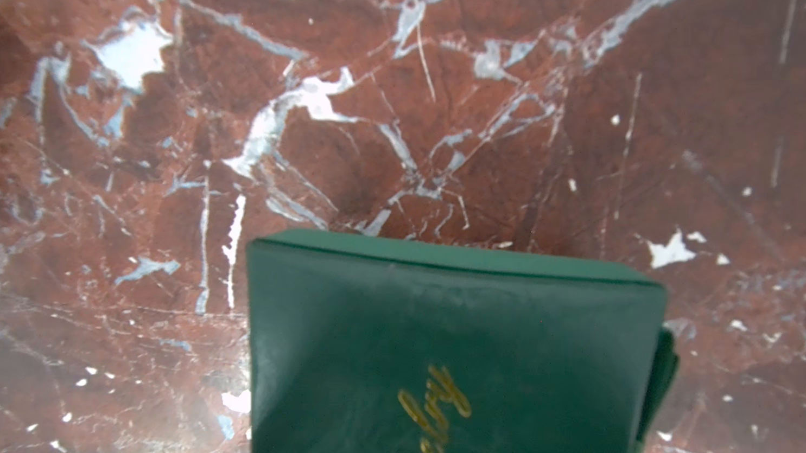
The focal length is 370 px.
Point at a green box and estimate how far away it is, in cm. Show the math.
Location: (438, 324)
Endpoints: (252, 410), (655, 410)
Span in pixels = 655 - 252 = 403 px
True span ≈ 8.5 cm
Distance from the camera = focal length · true span / span in pixels = 370 · 8.5 / 403 = 7.8 cm
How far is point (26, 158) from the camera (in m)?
0.11
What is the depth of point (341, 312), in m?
0.07
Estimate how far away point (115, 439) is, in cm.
12.6
